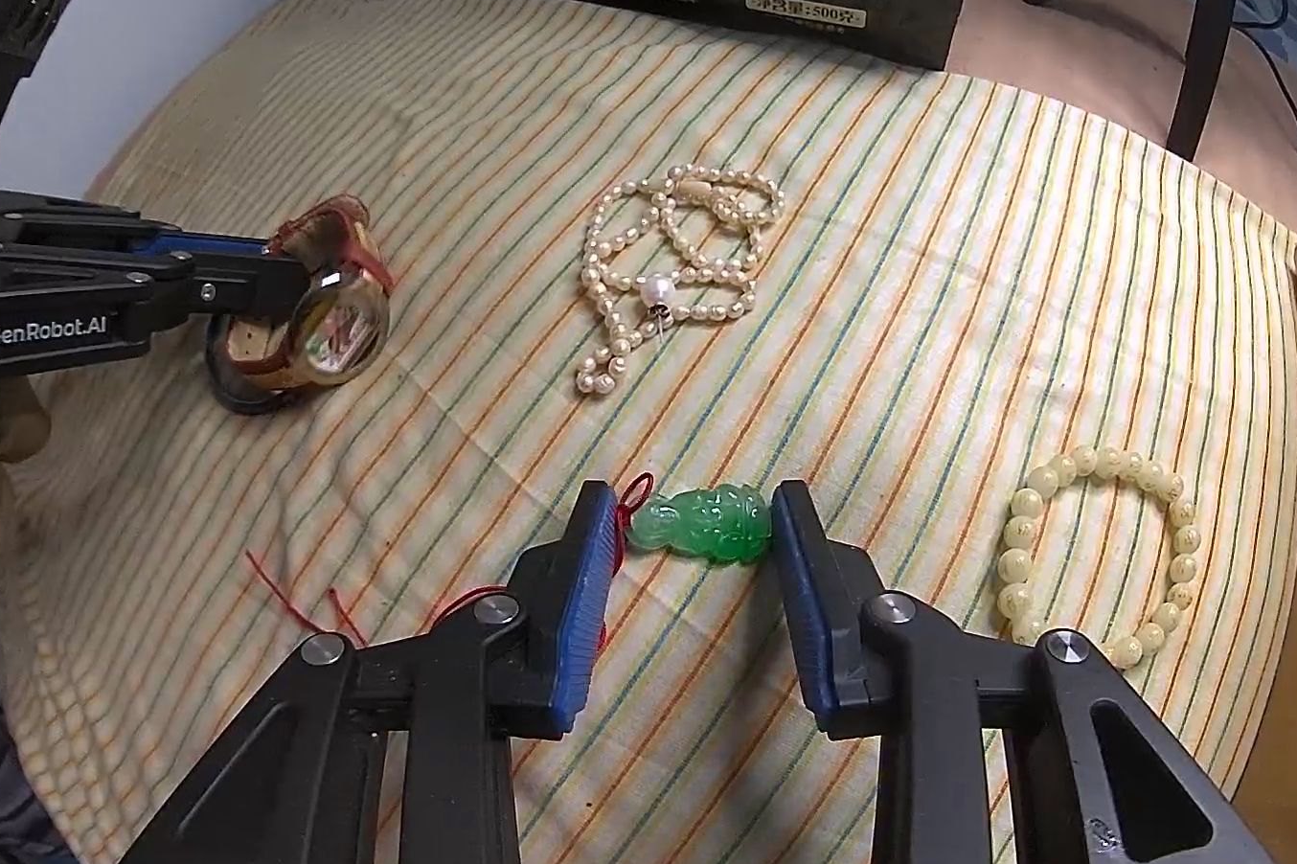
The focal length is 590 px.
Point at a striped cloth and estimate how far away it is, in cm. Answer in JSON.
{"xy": [995, 282], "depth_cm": 14.7}
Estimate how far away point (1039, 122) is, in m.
0.178
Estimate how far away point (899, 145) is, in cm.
17.4
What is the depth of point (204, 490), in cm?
13.1
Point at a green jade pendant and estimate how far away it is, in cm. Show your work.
Position in the image: (718, 523)
Edge pixels: (695, 556), (705, 490)
Apparent size = √((705 − 695)² + (556 − 490)²) = 67 px
Real size ≈ 1.4 cm
Depth = focal length × real size / apparent size = 590 × 1.4 / 67 = 12.3 cm
